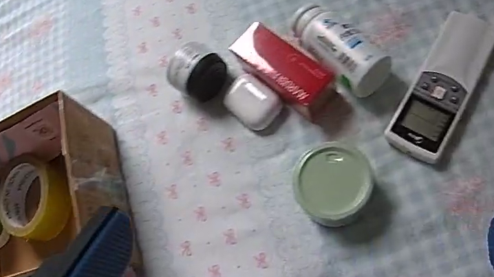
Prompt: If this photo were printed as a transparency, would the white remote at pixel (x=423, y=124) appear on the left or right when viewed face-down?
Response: left

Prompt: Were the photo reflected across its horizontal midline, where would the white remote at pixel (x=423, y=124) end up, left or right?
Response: right

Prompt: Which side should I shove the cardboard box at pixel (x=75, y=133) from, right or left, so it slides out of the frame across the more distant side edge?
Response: left

